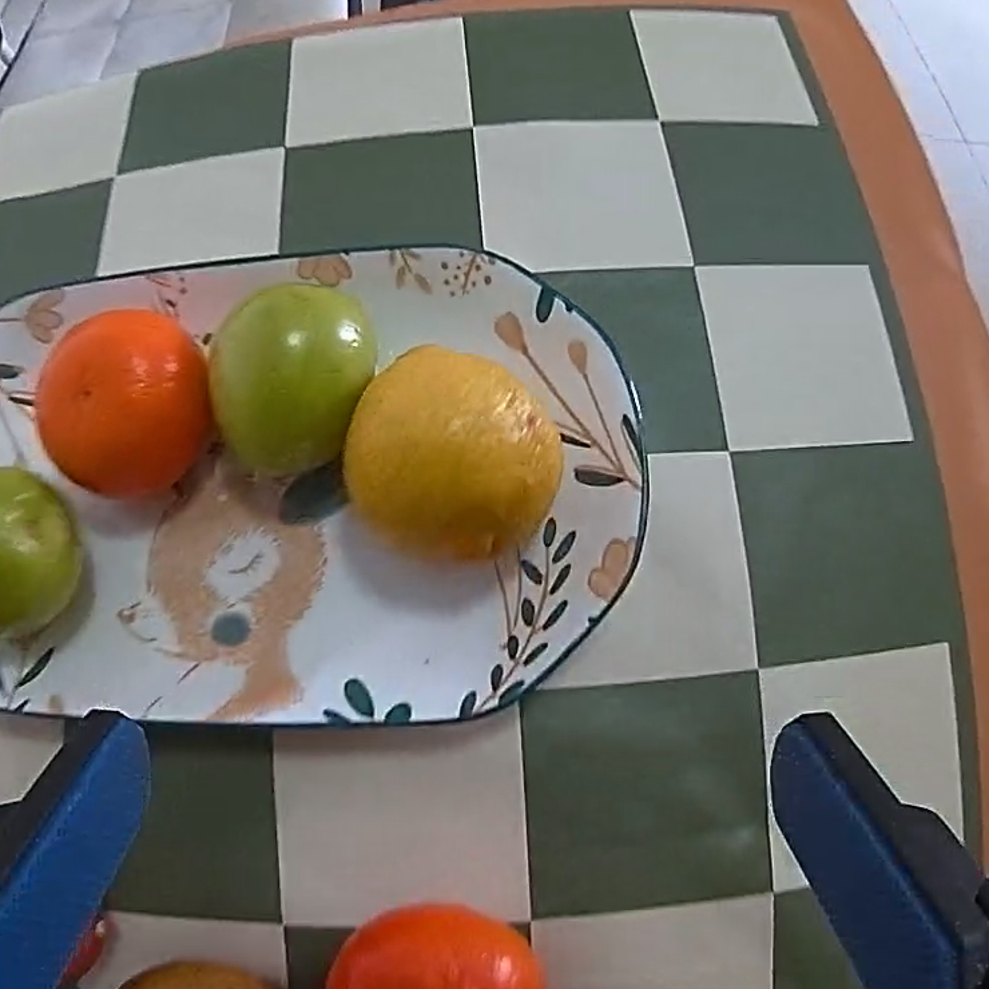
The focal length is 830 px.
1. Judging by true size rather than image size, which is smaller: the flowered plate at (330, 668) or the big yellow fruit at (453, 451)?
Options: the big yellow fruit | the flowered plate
the big yellow fruit
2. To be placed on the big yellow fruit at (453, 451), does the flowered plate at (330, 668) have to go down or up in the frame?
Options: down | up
up
